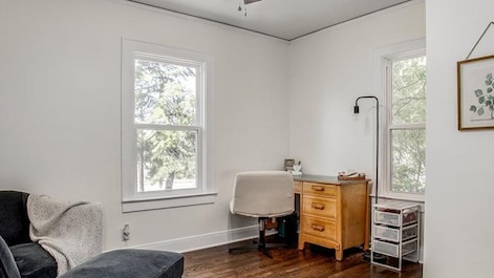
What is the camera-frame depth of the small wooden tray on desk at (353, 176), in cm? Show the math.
Edge pixels: (336, 176), (366, 175)
Physical size across the view: about 32.1 cm
Size in the image = sqrt((366 - 336)^2 + (176 - 175)^2) = 30 px
Focal length: about 340 px
Distance = focal length * physical size / size in the image = 340 * 32.1 / 30 = 363.8 cm
